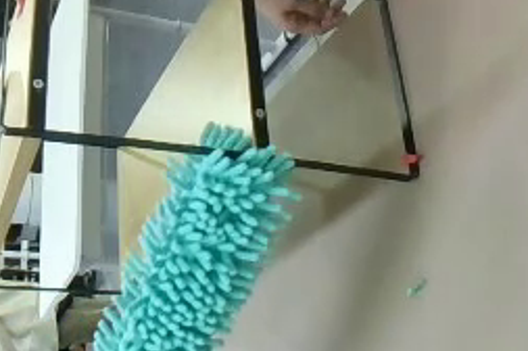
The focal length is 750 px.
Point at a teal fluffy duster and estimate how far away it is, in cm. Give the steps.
Position in the image: (197, 264)
Endpoints: (134, 254), (241, 305)
Size in pixels = √((241 - 134)² + (305 - 254)²) = 119 px
True size ≈ 10.0 cm
Distance from the camera = focal length · true size / size in pixels = 750 · 10.0 / 119 = 63.0 cm
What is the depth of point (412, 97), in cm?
67.2
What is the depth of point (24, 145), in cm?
54.5
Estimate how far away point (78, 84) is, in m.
2.147
